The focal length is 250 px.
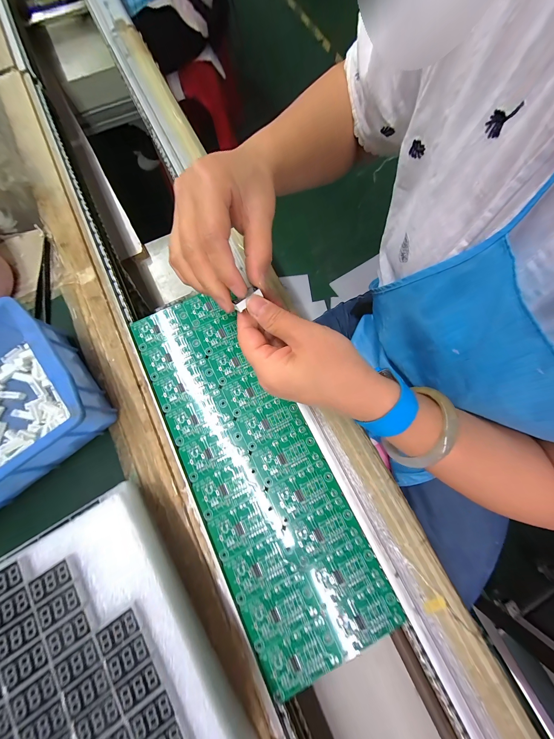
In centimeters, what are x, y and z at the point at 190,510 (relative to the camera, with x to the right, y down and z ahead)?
(-7.8, 12.8, 22.6)

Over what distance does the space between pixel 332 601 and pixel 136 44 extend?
75.4 centimetres

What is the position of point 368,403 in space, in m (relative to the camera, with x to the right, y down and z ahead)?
(0.064, 0.024, 0.174)

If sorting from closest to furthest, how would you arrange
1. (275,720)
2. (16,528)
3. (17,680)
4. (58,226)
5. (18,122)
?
(17,680) < (275,720) < (16,528) < (58,226) < (18,122)

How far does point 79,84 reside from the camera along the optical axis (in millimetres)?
539

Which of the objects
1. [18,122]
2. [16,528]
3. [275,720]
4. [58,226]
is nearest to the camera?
[275,720]

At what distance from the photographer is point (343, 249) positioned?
115.0 centimetres

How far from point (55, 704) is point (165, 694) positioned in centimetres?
5.9

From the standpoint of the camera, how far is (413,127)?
0.200 meters

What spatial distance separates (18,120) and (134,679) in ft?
2.061

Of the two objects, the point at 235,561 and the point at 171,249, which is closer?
the point at 171,249

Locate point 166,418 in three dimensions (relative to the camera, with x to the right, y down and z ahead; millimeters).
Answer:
(-112, 50, 251)

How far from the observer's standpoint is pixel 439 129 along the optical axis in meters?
0.189

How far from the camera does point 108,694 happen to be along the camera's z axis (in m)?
0.140

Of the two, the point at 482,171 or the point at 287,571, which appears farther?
the point at 287,571

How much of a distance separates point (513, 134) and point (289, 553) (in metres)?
0.342

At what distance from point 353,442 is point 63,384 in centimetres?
24.8

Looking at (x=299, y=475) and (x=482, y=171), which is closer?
(x=482, y=171)

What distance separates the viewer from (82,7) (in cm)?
53.5

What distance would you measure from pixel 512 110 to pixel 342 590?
0.363m

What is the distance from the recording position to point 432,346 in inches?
9.91

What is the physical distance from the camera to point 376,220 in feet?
3.650

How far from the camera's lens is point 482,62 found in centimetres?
14.8
